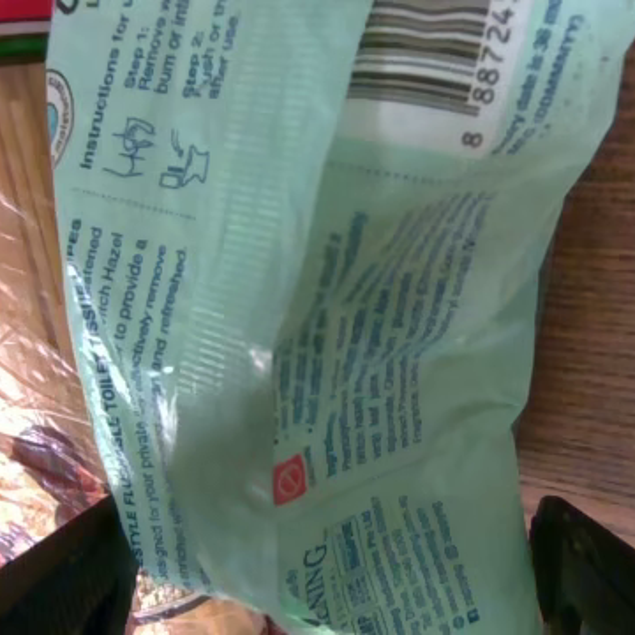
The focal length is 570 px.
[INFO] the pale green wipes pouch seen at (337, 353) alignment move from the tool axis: 0.001 m to the right / 0.037 m up
